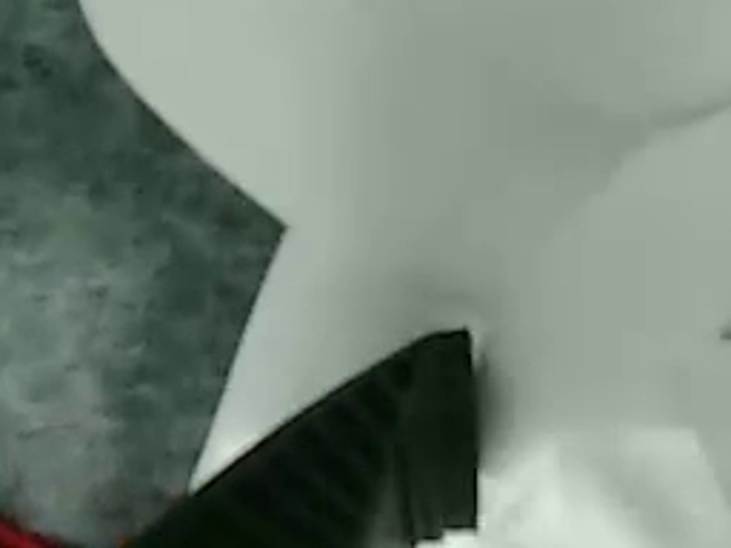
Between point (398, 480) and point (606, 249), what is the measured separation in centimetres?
3.8

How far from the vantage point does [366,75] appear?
0.467ft

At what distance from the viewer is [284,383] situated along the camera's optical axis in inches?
5.86

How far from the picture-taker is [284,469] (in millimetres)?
129

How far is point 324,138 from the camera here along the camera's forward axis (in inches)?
5.76

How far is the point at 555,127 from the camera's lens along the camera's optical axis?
0.15 metres

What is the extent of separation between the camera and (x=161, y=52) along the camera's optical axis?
0.440 ft

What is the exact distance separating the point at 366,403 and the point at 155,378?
0.98 inches

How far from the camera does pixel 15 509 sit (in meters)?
0.16

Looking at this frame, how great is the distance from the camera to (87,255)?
142mm

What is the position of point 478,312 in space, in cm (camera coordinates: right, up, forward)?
(1.3, -0.5, 15.4)

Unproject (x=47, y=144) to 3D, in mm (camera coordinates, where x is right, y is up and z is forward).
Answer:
(-32, 13, 136)

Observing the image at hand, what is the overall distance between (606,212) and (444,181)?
0.77 inches

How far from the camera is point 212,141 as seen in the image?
13.9 centimetres

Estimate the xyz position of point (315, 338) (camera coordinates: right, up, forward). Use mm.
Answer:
(-6, -7, 151)

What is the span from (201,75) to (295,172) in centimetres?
1.6

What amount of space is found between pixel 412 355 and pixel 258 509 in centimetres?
3.1
